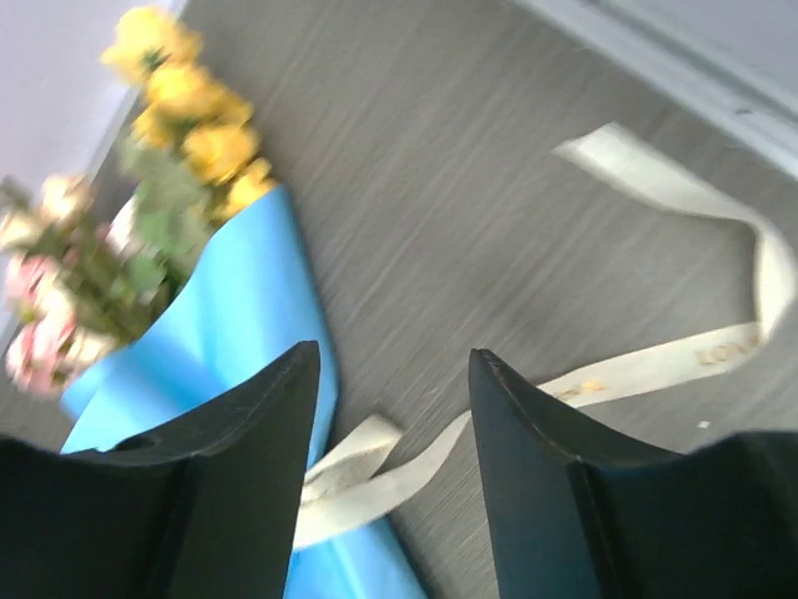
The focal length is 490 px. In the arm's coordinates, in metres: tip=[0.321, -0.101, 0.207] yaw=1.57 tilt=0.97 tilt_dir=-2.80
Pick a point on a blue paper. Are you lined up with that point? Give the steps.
Blue paper: pixel (247, 302)
Where the gripper would land if lowered vertically: (524, 331)
Error right in the image ≈ -0.177 m
Error up in the image ≈ 0.017 m
Image right, in the arm's axes = (cos(yaw), sin(yaw)) = (cos(1.57), sin(1.57)) = (0.001, 1.000)
Image up, in the arm's axes = (-sin(yaw), cos(yaw)) = (-1.000, 0.001)
Move = error right * image right + error up * image up = -0.177 * (0.001, 1.000) + 0.017 * (-1.000, 0.001) = (-0.017, -0.177) m
Target = tip + move = (0.321, -0.101) + (-0.017, -0.177) = (0.304, -0.278) m
Length of the move = sqrt((-0.017)^2 + (-0.177)^2) = 0.178 m
Lined up (within 0.02 m)? 0.178 >= 0.02, so no
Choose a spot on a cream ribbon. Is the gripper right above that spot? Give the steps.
Cream ribbon: pixel (342, 499)
Where the gripper would land if lowered vertically: (524, 331)
Error right in the image ≈ -0.117 m
Error up in the image ≈ -0.120 m
Image right, in the arm's axes = (cos(yaw), sin(yaw)) = (cos(1.57), sin(1.57)) = (0.001, 1.000)
Image up, in the arm's axes = (-sin(yaw), cos(yaw)) = (-1.000, 0.001)
Move = error right * image right + error up * image up = -0.117 * (0.001, 1.000) + (-0.120) * (-1.000, 0.001) = (0.120, -0.117) m
Target = tip + move = (0.321, -0.101) + (0.120, -0.117) = (0.441, -0.218) m
Length of the move = sqrt(0.120^2 + (-0.117)^2) = 0.168 m
Lined up (within 0.02 m)? 0.168 >= 0.02, so no
